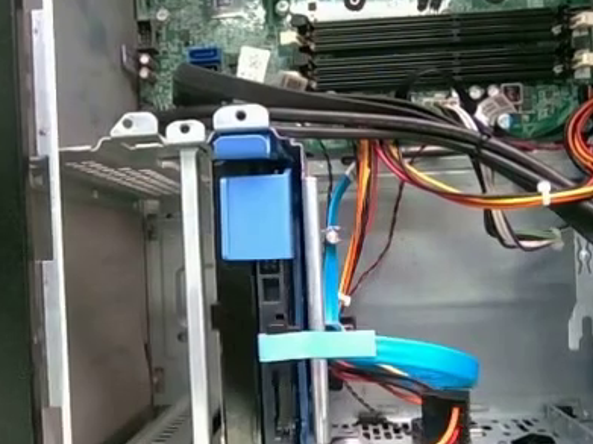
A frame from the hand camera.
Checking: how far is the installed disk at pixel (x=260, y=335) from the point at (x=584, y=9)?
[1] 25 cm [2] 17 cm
1
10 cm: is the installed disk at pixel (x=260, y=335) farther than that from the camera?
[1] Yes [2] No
1
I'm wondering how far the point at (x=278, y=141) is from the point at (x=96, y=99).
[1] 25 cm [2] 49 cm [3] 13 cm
3
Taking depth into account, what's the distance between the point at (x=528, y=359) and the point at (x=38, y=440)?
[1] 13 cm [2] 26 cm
2
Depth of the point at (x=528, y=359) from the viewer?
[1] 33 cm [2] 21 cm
1
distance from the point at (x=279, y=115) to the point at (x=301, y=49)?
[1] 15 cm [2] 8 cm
2
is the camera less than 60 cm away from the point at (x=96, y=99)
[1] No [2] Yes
2
